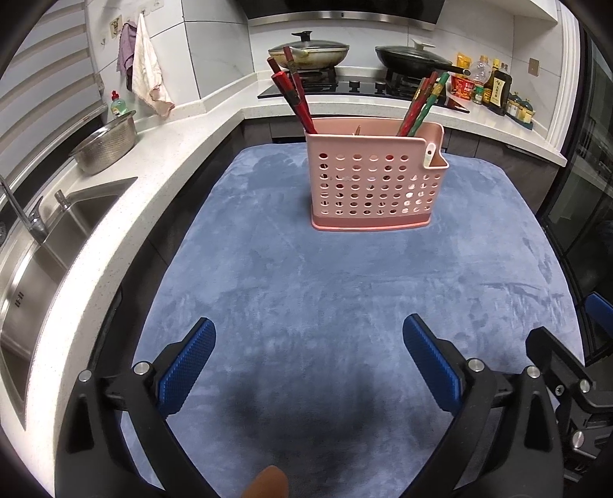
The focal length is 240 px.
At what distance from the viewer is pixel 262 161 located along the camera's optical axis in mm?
477

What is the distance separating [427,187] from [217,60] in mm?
871

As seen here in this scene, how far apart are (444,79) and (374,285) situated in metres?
0.28

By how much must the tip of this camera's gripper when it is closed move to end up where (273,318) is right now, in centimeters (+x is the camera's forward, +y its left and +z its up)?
(12.9, 3.8, -4.5)

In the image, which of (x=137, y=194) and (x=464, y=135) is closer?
(x=137, y=194)

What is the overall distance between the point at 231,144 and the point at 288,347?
0.59 m

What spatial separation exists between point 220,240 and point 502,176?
650 millimetres

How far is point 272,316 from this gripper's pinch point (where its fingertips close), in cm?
14.3

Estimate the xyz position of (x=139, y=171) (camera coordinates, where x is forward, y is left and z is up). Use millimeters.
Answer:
(415, 380, 174)

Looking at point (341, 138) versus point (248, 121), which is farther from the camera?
point (248, 121)

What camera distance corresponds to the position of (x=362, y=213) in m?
0.31

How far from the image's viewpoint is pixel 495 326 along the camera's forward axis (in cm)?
21.7

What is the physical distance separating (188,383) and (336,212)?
27.6 cm

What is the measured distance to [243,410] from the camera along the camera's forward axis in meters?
0.19

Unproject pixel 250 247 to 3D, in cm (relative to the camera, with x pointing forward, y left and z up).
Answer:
(32.9, 8.0, 0.2)

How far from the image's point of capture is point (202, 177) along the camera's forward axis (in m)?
0.49

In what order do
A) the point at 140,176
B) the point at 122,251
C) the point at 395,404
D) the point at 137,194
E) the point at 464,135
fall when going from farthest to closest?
1. the point at 464,135
2. the point at 140,176
3. the point at 137,194
4. the point at 122,251
5. the point at 395,404

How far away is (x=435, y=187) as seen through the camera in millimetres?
278

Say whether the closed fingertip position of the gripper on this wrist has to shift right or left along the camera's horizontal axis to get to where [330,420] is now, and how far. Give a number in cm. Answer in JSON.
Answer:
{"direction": "right", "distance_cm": 2.3}

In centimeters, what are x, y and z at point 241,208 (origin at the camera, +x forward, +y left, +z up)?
(38.4, 11.0, 6.8)

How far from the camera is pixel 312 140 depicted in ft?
0.77

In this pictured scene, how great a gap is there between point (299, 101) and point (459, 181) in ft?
1.27

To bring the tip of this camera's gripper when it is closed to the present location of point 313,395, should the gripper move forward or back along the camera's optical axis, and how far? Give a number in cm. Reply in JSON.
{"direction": "forward", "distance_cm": 7.2}

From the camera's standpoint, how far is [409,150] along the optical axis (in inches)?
9.14

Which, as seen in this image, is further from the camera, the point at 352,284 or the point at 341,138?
the point at 352,284

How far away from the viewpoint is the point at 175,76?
0.53 m

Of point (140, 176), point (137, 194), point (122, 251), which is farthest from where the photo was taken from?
point (140, 176)
